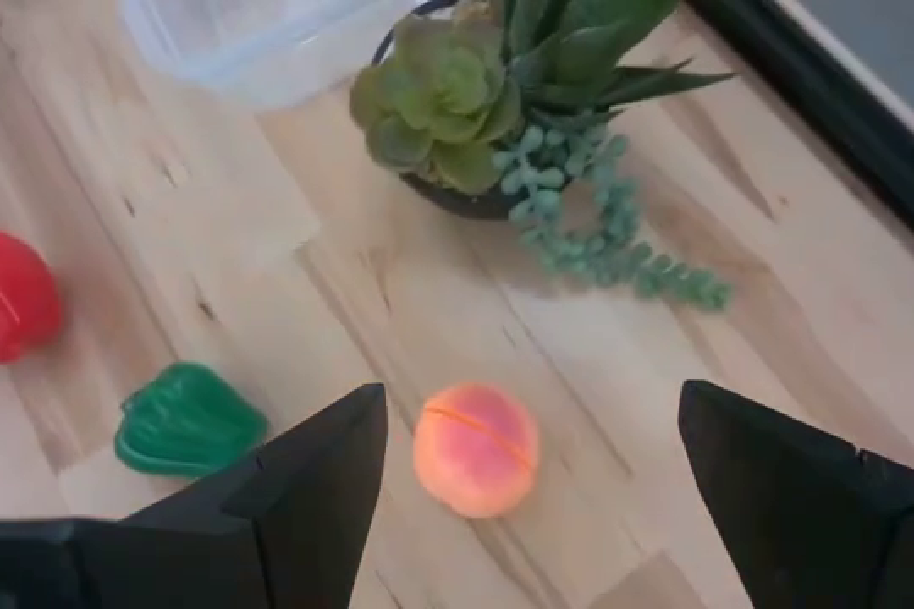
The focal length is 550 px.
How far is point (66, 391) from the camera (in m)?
0.274
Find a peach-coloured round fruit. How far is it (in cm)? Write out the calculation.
Pixel: (474, 442)
Edges: (475, 384), (475, 516)
Apparent size = 516 − 384 = 132 px
True size ≈ 5.1 cm
Distance from the camera = focal length × true size / apparent size = 550 × 5.1 / 132 = 21.2 cm
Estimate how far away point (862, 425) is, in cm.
24.0
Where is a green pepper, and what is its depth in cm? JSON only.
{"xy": [193, 425], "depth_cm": 22.6}
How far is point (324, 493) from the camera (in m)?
0.076
